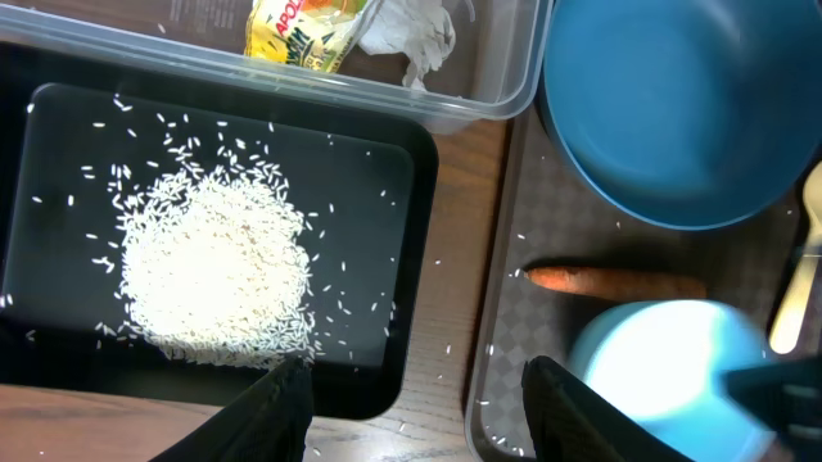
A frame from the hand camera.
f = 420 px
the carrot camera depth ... 0.29 meters
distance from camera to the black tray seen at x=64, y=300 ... 0.27 meters
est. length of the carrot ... 0.13 meters
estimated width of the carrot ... 0.02 meters
